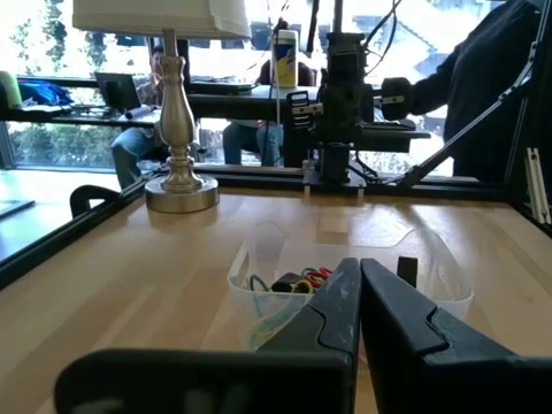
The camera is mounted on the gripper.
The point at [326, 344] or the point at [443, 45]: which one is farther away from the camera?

the point at [443, 45]

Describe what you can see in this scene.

A light wooden table holds a clear plastic container with colourful wires in it and a table lamp with a metallic base. Dark gripper fingers reach in from the bottom of the view. Behind the table are black frame bars, some equipment, a few people and large bright windows.

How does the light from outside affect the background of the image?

The windows are very bright and overexposed, so the people and equipment in front of them look dark.

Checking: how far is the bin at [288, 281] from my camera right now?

0.367 m

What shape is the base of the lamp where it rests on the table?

The lamp's base is round, like a thick disc.

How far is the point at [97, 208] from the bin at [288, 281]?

0.387 m

